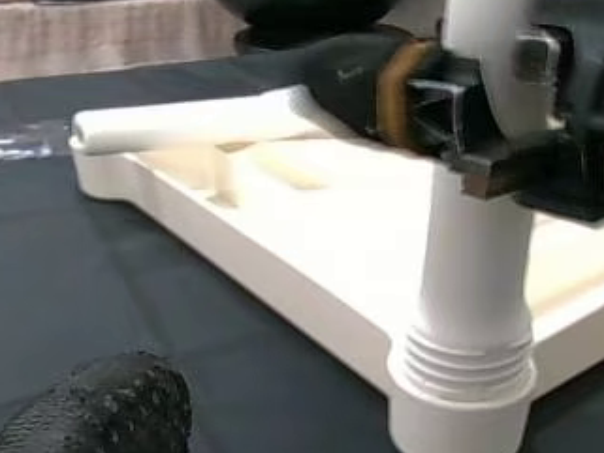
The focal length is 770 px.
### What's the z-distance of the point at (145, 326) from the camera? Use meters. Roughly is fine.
0.37 m

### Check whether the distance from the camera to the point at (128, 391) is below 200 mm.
yes

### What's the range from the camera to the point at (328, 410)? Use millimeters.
308 mm

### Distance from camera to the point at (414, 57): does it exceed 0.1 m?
yes

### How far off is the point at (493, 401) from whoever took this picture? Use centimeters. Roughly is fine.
25 cm

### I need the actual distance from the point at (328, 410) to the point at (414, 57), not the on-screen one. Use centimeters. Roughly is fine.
16 cm

